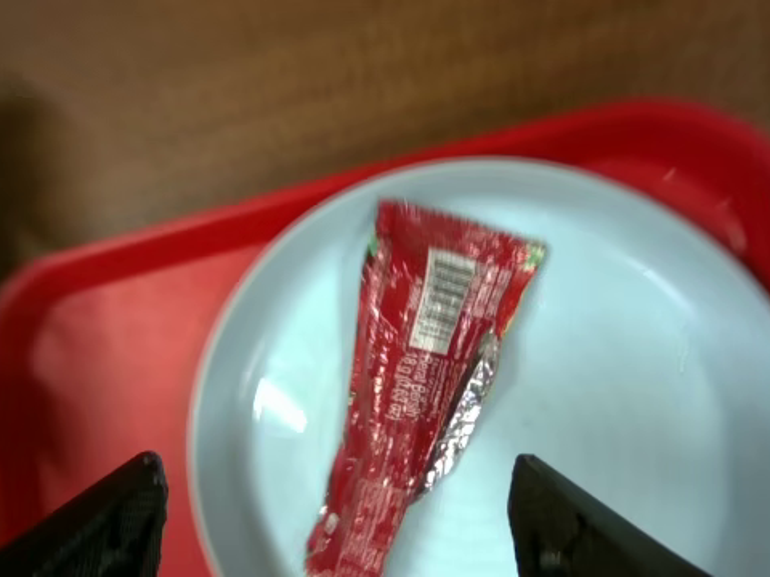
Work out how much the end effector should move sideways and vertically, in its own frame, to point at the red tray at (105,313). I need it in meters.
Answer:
left 0.097 and down 0.028
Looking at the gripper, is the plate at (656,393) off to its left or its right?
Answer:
right
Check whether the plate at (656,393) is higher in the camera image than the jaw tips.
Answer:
yes
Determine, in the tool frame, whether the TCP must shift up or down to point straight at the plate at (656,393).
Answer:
down
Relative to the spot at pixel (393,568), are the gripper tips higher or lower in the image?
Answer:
higher
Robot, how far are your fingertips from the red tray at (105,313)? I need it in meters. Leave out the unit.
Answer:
0.156
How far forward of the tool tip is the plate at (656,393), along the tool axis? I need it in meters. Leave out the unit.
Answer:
0.057
